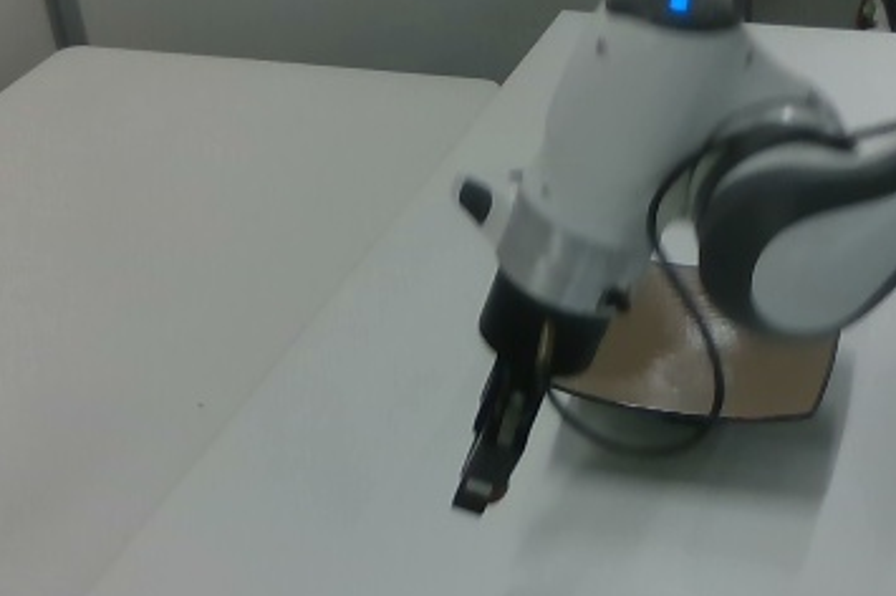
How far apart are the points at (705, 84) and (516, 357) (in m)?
0.198
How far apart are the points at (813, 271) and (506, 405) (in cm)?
23.0
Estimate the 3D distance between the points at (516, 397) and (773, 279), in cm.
20.8
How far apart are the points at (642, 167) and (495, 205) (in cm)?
10.7
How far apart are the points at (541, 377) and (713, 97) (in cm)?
19.6
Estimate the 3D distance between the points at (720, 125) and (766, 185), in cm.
8.3
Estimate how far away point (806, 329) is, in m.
0.788
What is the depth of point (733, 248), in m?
0.774
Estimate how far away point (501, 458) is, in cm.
92.1
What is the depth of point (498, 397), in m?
0.924
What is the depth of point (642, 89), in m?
0.796
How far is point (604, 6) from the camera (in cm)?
80.7
